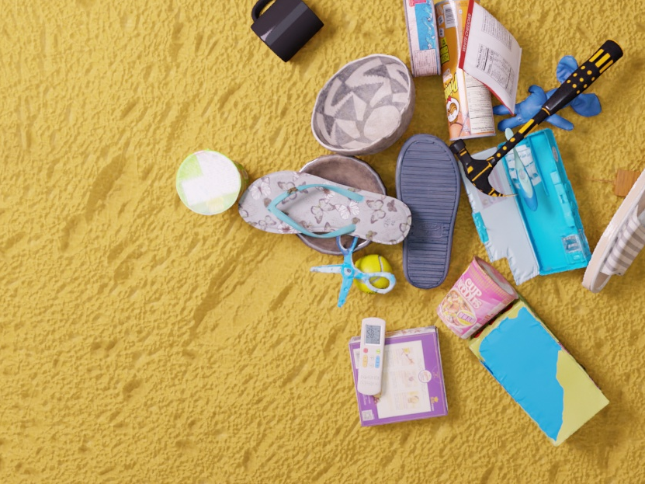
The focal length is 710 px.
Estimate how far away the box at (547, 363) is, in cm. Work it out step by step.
Endpoints: (493, 321), (582, 425)
Actual size ~ 22.4 cm
Size in the image = sqrt((582 - 493)**2 + (425 - 321)**2) = 137 px
Distance = focal length * actual size / size in the image = 710 * 22.4 / 137 = 116.1 cm
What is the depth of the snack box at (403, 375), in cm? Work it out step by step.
Endpoints: (392, 331), (404, 421)
Actual size ~ 15.0 cm
Size in the image = sqrt((404 - 392)**2 + (421 - 331)**2) = 91 px
Distance = focal length * actual size / size in the image = 710 * 15.0 / 91 = 117.0 cm
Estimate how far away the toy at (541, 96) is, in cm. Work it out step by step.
Endpoints: (494, 113), (577, 64)
Actual size ~ 15.5 cm
Size in the image = sqrt((577 - 494)**2 + (113 - 64)**2) = 96 px
Distance = focal length * actual size / size in the image = 710 * 15.5 / 96 = 114.6 cm
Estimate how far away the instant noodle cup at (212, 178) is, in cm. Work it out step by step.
Endpoints: (175, 181), (247, 181)
Actual size ~ 11.5 cm
Size in the image = 247 - 175 = 72 px
Distance = focal length * actual size / size in the image = 710 * 11.5 / 72 = 113.4 cm
